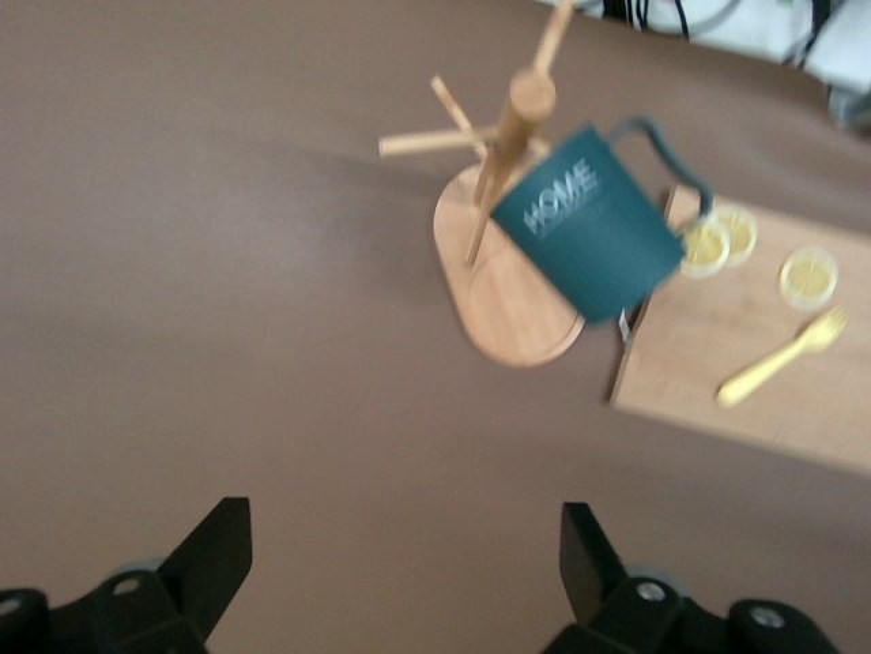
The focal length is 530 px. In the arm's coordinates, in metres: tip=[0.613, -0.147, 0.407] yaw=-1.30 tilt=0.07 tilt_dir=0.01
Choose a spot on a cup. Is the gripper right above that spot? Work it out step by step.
Cup: at (588, 225)
Going straight down, the gripper lands at: (424, 382)
Offset right in the picture ≈ 0.096 m
Offset up in the picture ≈ 0.117 m
Picture right, in the arm's axes = (cos(yaw), sin(yaw)) = (cos(-1.30), sin(-1.30)) = (0.267, -0.964)
Picture up, in the arm's axes = (-sin(yaw), cos(yaw)) = (0.964, 0.267)
Move = offset right · picture right + offset up · picture up = 0.096 · (0.267, -0.964) + 0.117 · (0.964, 0.267) = (0.138, -0.061) m
Target = tip + move = (0.613, -0.147) + (0.138, -0.061) = (0.751, -0.208) m
Length of the move = √(0.138² + (-0.061)²) = 0.151 m
Lined up (within 0.02 m)? 0.151 ≥ 0.02, so no
